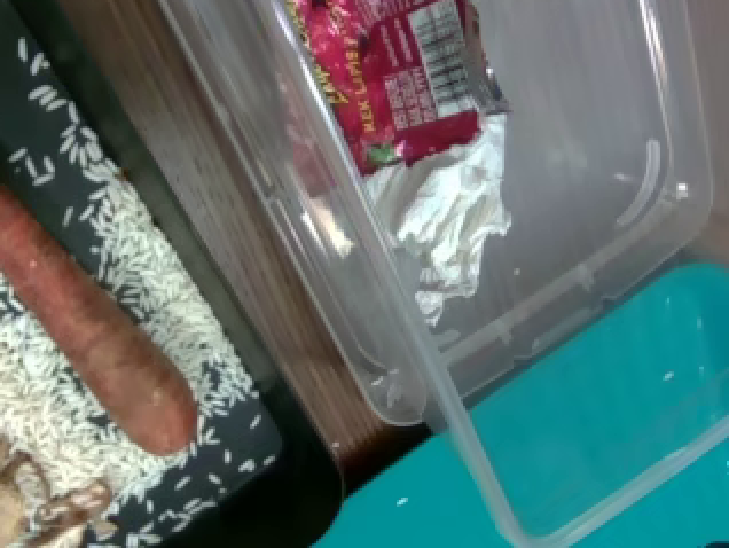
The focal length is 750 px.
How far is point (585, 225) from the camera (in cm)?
33.0
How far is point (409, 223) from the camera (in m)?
0.25
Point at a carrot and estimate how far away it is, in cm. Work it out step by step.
Pixel: (124, 365)
Edge pixels: (36, 315), (84, 272)
Size in pixels = √((84 - 36)² + (315 - 272)²) = 64 px
Physical size ≈ 2.0 cm
Distance from the camera = focal length × physical size / size in pixels = 750 × 2.0 / 64 = 23.4 cm
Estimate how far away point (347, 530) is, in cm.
33.7
